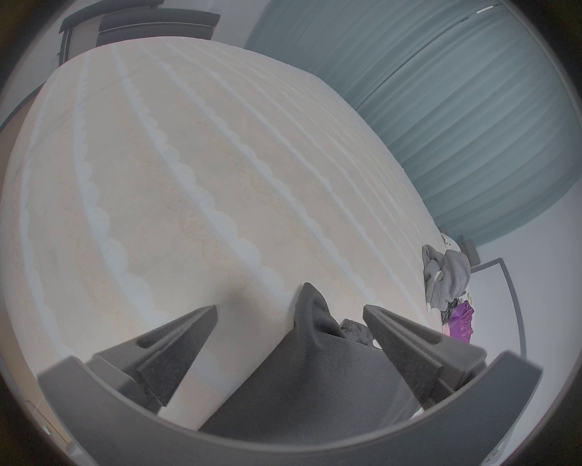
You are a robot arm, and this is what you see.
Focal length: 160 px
Checking point (285,296) against point (302,235), the one with less depth is point (285,296).
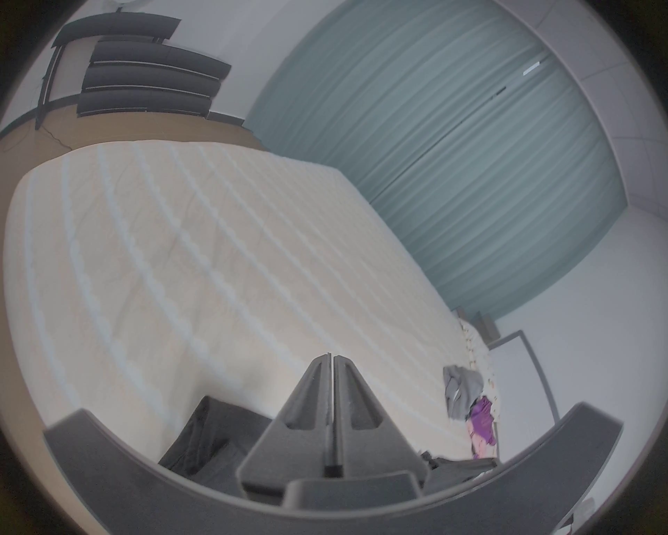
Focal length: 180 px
Checking point (203,204) against point (422,126), the one with less depth is point (203,204).
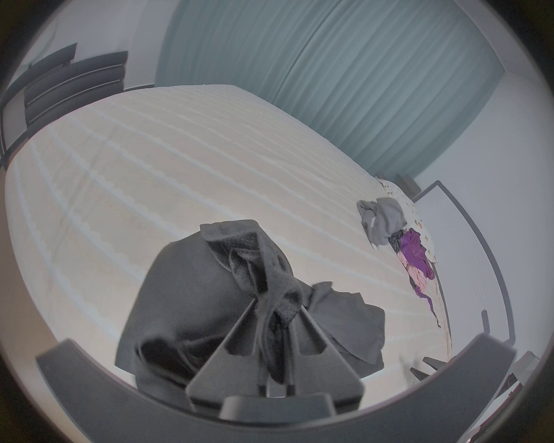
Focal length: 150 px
Checking point (312,178) against point (337,113), the one with less depth is point (312,178).
